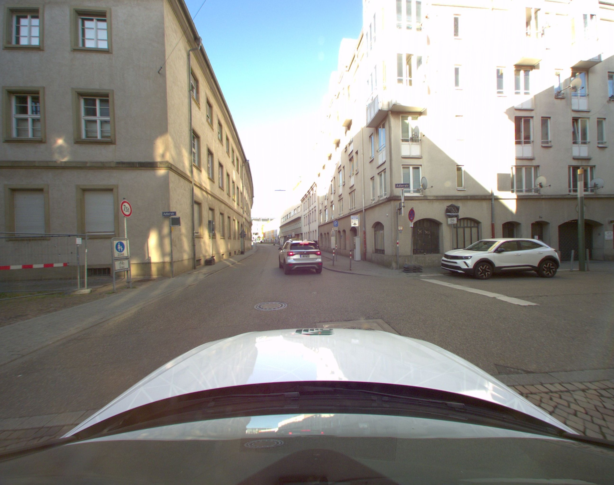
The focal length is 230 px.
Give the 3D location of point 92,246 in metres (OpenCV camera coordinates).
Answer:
(-9.83, 0.26, 10.30)

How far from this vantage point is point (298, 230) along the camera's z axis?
5211 centimetres

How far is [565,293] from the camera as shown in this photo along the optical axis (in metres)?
5.93

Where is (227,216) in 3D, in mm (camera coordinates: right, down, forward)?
(-7920, -2269, 21581)

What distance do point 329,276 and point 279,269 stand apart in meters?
3.55

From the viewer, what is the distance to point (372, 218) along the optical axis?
14252mm

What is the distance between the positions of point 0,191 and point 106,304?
9.72 m

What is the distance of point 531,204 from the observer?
489 inches

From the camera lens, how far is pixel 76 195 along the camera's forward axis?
10.2m

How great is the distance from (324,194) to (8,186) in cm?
2407

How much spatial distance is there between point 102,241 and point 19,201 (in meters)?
3.98

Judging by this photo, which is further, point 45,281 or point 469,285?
point 45,281

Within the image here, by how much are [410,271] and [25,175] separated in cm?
1754

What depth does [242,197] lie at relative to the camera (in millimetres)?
32263

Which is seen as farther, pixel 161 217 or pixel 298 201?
pixel 298 201

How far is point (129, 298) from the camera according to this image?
22.1ft

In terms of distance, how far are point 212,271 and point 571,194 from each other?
65.0 feet

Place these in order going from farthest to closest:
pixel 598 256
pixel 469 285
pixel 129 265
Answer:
pixel 598 256, pixel 129 265, pixel 469 285

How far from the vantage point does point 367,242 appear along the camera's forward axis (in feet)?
49.8

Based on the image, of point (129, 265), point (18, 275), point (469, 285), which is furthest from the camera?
point (18, 275)

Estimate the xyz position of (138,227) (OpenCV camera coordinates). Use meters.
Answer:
(-7.92, -0.61, 10.51)

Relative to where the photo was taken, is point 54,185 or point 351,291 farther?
point 54,185

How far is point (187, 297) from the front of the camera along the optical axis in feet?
21.7
